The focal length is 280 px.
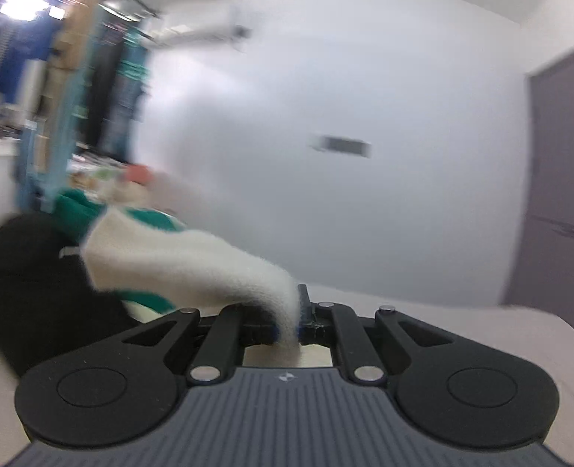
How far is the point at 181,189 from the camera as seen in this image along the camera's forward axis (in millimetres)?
1850

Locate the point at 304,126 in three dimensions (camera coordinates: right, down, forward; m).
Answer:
(0.109, -0.676, 1.664)

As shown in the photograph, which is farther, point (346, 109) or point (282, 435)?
point (346, 109)

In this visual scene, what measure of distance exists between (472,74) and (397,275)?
1573 mm

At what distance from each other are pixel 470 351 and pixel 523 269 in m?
2.103

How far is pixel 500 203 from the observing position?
156.0 cm

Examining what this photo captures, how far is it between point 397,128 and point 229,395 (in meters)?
1.860

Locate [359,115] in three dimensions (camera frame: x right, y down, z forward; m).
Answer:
(0.462, -0.753, 1.616)

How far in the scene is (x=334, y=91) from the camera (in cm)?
159.3

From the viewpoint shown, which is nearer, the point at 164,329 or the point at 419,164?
the point at 164,329

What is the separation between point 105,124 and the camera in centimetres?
123.3

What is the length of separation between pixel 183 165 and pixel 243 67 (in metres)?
0.802

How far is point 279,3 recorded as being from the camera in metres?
1.485

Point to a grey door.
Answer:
(556, 186)

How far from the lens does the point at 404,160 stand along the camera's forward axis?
165.0cm

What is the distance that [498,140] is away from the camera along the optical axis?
1.484m

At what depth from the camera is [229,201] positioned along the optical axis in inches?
71.74

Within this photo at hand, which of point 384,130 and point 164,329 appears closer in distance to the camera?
point 164,329
